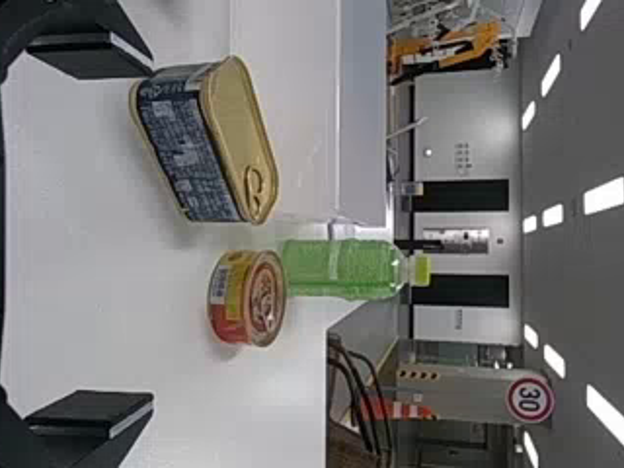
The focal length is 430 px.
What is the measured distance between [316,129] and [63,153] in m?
0.205

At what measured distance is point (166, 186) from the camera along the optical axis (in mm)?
322

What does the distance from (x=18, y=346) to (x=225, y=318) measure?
161 mm

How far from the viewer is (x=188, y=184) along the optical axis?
0.312 m

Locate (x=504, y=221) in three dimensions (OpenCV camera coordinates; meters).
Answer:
(3.221, -0.212, 6.784)

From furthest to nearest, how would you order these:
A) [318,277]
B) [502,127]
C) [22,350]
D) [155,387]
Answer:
[502,127] > [318,277] > [155,387] > [22,350]

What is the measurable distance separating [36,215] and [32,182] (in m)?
0.017

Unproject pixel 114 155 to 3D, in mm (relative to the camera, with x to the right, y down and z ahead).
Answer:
(-121, -49, 276)

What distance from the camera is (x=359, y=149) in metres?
0.555

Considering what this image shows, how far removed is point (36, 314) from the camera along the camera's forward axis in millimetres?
227

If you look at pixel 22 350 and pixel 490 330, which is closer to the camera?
pixel 22 350

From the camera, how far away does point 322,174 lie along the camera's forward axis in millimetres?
379

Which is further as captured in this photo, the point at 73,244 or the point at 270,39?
the point at 270,39

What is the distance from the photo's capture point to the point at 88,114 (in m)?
0.260

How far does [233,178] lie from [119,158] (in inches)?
2.76

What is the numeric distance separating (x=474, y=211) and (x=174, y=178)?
7.043 m

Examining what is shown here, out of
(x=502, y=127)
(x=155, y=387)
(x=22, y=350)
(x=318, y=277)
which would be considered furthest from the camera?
(x=502, y=127)

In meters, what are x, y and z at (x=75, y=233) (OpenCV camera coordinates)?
(-0.130, -0.001, 0.249)

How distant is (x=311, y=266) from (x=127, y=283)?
219 millimetres

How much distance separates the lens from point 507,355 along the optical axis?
6.946 metres

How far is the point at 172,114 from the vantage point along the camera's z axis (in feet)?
0.901

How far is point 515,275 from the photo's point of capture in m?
6.941

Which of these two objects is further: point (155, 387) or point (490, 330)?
point (490, 330)
